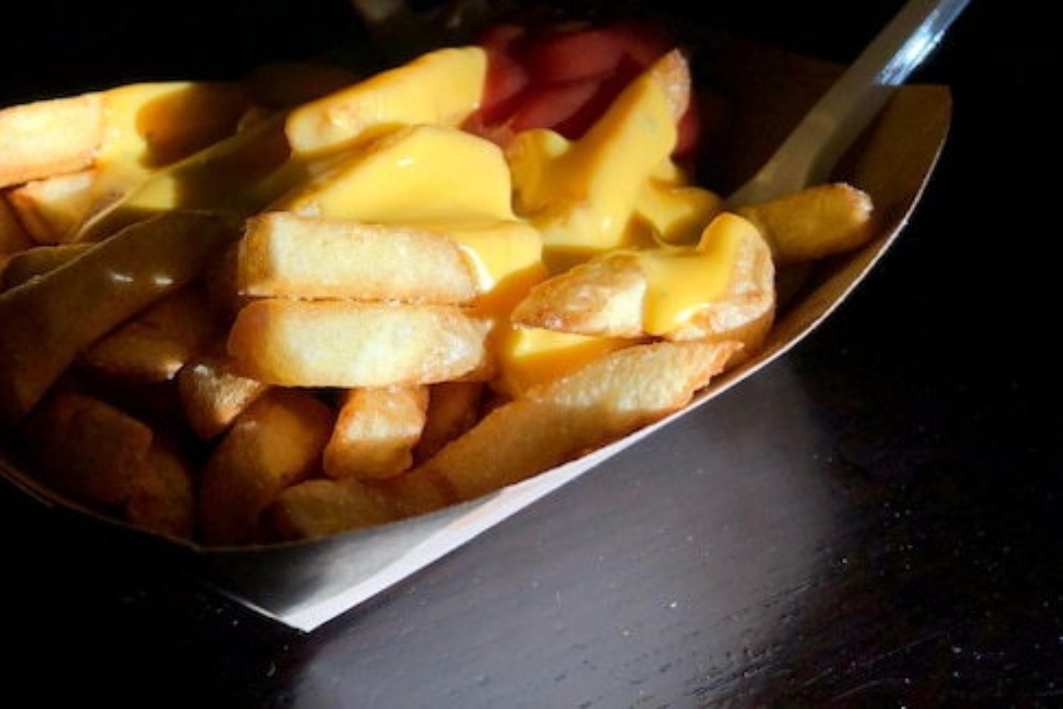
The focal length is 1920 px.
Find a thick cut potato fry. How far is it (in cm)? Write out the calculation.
Pixel: (516, 437)
Endpoints: (280, 533), (734, 350)
Size in the image = sqrt((734 - 280)^2 + (533 - 350)^2) = 489 px
Actual size ≈ 6.6 cm
Depth = focal length * actual size / size in the image = 1920 * 6.6 / 489 = 25.9 cm
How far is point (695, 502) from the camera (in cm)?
28.8
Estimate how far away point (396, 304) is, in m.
0.263
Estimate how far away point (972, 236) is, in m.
0.352
